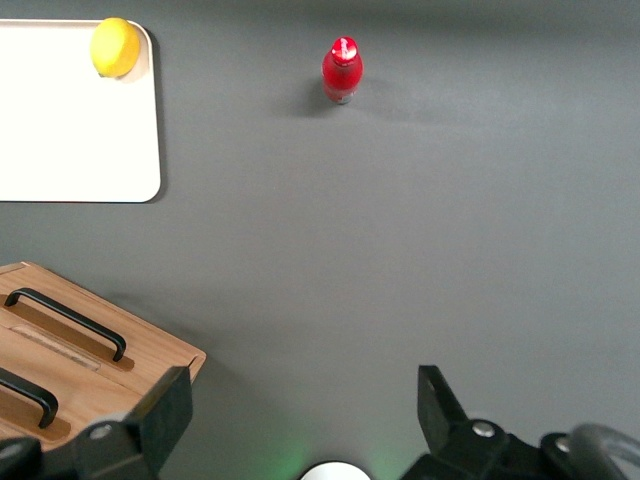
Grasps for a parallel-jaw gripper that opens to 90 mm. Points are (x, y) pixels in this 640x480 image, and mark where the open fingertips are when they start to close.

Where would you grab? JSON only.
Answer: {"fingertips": [[312, 75], [377, 56]]}

